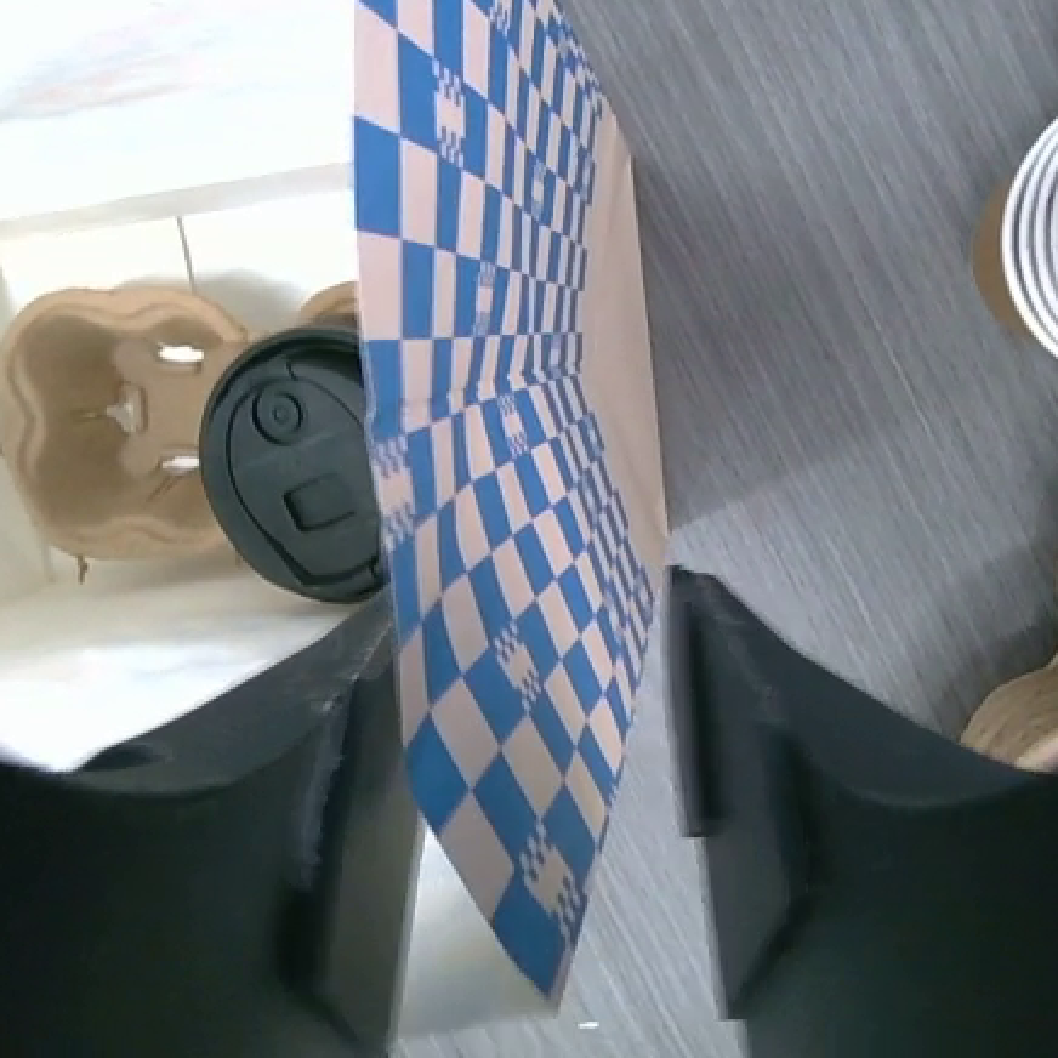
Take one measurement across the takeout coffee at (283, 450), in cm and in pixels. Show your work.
Real size ~ 7.8 cm
Edge pixels: (271, 339), (300, 592)
Size in the image = sqrt((300 - 271)**2 + (592 - 339)**2) = 255 px
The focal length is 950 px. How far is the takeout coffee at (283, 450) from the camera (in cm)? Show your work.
Distance = focal length * real size / size in the image = 950 * 7.8 / 255 = 29.1 cm
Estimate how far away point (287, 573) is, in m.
0.294
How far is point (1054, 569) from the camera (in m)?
0.367
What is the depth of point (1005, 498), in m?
0.365
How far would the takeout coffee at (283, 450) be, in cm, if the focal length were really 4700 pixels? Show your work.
Distance = focal length * real size / size in the image = 4700 * 7.8 / 255 = 143.8 cm
